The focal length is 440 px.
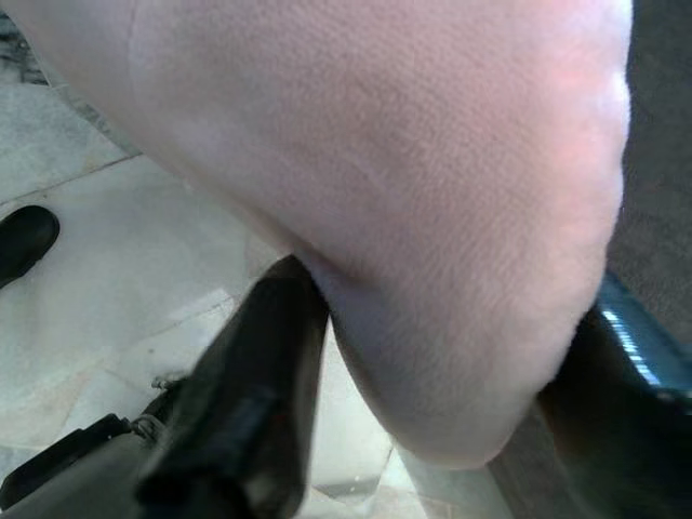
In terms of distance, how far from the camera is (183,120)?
0.068 meters

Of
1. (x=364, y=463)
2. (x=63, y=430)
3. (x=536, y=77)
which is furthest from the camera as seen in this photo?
(x=364, y=463)

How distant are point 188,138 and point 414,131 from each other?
3.7 cm

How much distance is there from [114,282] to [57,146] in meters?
0.215

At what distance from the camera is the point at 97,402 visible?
0.586 meters

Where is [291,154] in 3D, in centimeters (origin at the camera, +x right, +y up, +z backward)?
(-0.7, 1.4, -6.1)

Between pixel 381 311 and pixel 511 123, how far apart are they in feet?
0.103

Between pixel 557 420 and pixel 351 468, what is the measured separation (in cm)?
66.8

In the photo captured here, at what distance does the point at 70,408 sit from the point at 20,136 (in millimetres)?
388

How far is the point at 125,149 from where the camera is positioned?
25.34 inches

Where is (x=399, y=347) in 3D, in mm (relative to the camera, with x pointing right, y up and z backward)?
(8, -14, -66)

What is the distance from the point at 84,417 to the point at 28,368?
10.0 centimetres

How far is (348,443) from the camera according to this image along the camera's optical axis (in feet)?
2.162

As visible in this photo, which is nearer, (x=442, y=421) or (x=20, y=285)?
(x=442, y=421)

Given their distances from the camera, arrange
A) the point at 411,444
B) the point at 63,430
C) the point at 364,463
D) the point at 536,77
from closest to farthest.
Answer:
the point at 536,77 < the point at 411,444 < the point at 63,430 < the point at 364,463

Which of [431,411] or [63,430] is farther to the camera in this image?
[63,430]

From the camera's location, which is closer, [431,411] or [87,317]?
[431,411]

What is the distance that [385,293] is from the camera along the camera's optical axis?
0.063m

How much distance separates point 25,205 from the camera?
603 mm

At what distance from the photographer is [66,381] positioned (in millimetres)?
582

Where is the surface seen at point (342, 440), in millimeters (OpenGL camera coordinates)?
(-2, -287, -657)

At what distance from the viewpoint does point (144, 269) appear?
62.4cm

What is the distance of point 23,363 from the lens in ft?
1.885
